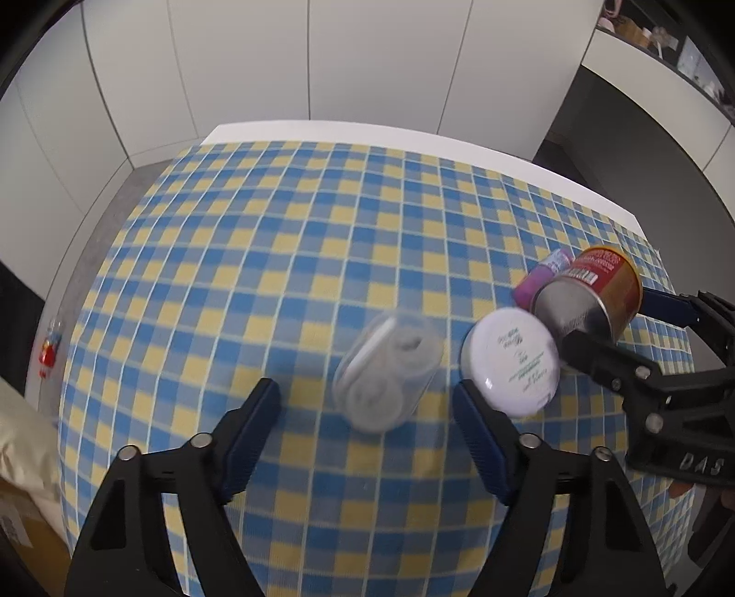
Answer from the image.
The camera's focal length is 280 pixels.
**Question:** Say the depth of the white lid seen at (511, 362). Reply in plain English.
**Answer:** Roughly 0.120 m from the viewpoint.

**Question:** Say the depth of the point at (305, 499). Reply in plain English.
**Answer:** Roughly 0.102 m from the viewpoint.

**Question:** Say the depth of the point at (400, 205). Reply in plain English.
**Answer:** Roughly 0.179 m from the viewpoint.

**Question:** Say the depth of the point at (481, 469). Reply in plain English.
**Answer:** Roughly 0.079 m from the viewpoint.

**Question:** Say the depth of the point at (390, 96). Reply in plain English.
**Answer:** Roughly 0.753 m from the viewpoint.

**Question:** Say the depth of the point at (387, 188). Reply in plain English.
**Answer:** Roughly 0.186 m from the viewpoint.

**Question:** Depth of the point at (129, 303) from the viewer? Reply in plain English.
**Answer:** Depth: 0.132 m.

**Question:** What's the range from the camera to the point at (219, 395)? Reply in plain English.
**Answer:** About 0.117 m from the camera.

